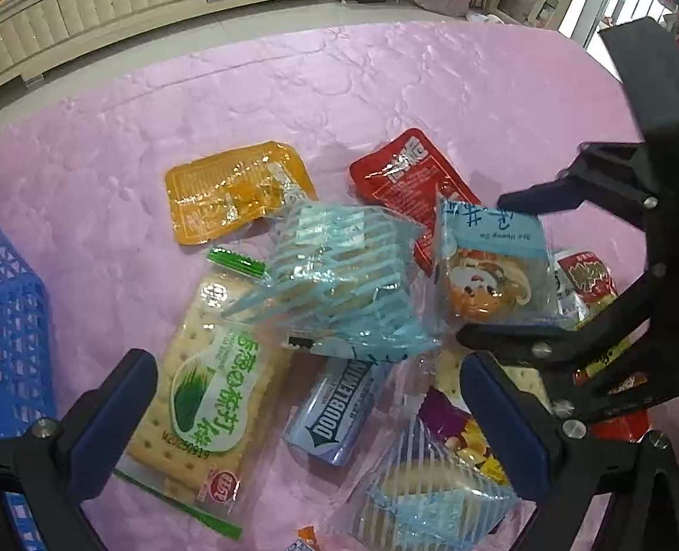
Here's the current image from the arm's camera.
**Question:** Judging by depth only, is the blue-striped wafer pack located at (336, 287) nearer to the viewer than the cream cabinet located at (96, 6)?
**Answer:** Yes

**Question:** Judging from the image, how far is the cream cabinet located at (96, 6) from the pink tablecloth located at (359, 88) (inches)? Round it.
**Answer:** The distance is about 50 in.

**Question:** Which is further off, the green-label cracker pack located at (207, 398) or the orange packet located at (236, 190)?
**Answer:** That's the orange packet.

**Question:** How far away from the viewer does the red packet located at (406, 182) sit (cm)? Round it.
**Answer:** Depth: 22 cm.

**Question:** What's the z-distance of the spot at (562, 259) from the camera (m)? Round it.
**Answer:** 0.21 m or so.

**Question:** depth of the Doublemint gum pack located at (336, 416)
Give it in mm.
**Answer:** I'd say 145 mm.

